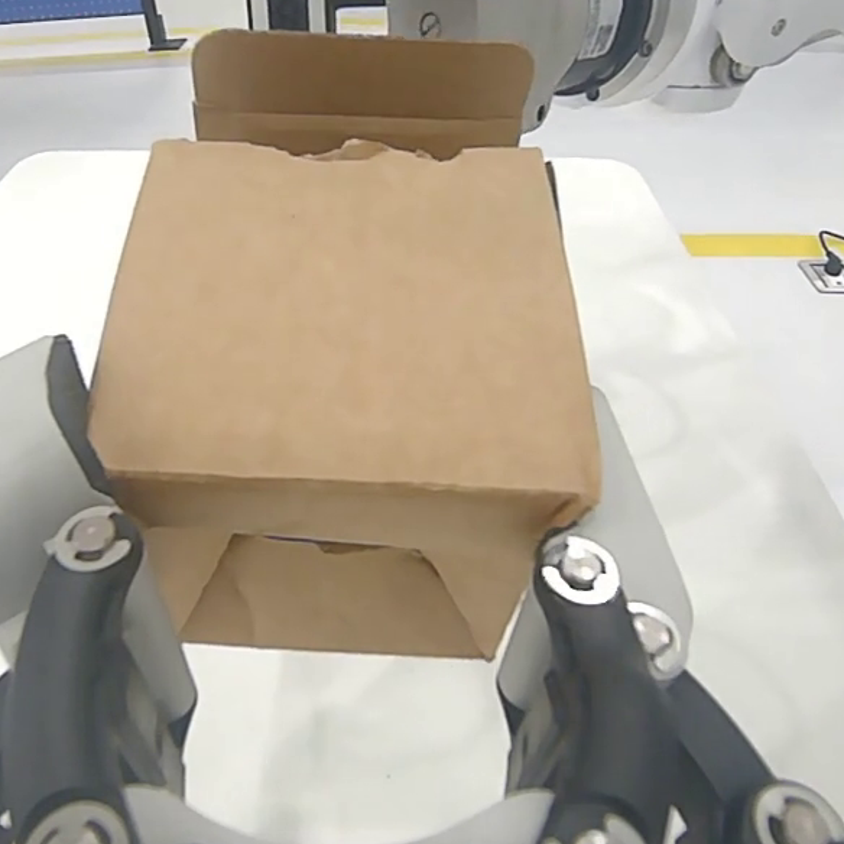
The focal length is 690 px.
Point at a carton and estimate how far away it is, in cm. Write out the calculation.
Location: (338, 305)
Edges: (104, 333), (582, 354)
Apparent span = √((582 - 104)² + (354 - 333)²) = 478 px
Actual span ≈ 7.7 cm
Depth = focal length · actual span / apparent span = 690 · 7.7 / 478 = 11.1 cm
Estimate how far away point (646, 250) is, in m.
0.529
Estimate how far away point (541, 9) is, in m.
0.213
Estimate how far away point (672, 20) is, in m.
0.247
